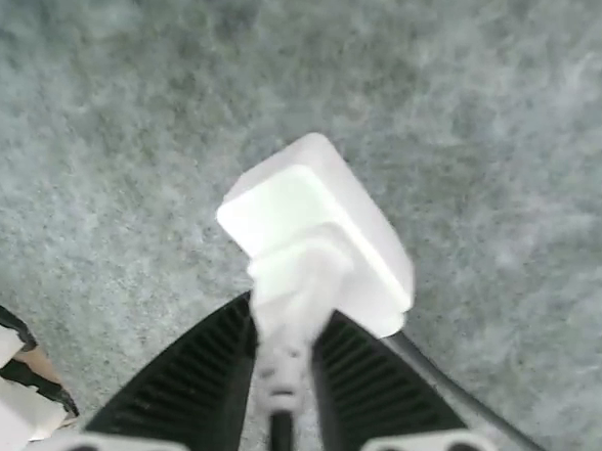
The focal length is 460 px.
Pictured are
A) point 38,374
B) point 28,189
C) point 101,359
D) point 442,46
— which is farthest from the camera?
point 38,374

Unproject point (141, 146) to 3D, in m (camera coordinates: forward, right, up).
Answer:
(0.131, -0.044, 0.022)

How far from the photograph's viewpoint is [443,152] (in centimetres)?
10.6

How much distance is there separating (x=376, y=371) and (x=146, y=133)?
0.09 meters

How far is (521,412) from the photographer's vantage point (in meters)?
0.15

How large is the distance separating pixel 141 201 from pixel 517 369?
0.412 feet

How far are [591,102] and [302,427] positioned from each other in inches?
6.22

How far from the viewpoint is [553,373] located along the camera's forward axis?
5.35 inches

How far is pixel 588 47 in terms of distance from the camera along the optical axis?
8.6cm

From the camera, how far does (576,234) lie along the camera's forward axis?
0.11m

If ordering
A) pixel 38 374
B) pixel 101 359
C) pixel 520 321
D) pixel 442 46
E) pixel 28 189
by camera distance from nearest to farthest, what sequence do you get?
pixel 442 46
pixel 520 321
pixel 28 189
pixel 101 359
pixel 38 374

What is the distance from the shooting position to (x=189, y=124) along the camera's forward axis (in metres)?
0.12

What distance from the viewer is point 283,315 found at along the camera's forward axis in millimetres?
102

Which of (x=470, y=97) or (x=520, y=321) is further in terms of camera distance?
(x=520, y=321)

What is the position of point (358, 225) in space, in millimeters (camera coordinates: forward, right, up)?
(107, 14, 0)

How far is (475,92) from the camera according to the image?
0.10m

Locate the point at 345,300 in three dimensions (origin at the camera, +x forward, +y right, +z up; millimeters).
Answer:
(119, 12, -19)

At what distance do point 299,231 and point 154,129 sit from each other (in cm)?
5.1

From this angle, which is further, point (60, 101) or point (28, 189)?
point (28, 189)

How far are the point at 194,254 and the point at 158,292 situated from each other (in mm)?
28

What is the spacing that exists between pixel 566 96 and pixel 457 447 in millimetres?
71

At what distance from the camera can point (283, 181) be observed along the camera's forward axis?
0.10 metres
